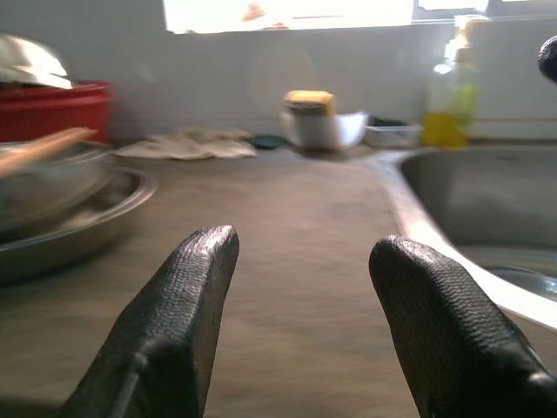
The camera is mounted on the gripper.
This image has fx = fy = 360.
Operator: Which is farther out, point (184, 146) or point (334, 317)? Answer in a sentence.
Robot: Measured from the camera, the farther of point (184, 146) and point (334, 317) is point (184, 146).
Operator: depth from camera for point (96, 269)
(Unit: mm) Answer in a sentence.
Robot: The camera is separated from point (96, 269) by 230 millimeters.
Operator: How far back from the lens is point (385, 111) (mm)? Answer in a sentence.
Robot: The distance from the camera to point (385, 111) is 622 millimeters.
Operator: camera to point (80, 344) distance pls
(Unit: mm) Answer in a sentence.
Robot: As far as I can tell, point (80, 344) is 166 millimeters from the camera.
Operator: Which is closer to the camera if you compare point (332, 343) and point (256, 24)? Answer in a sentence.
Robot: Between point (332, 343) and point (256, 24), the one more in the foreground is point (332, 343).
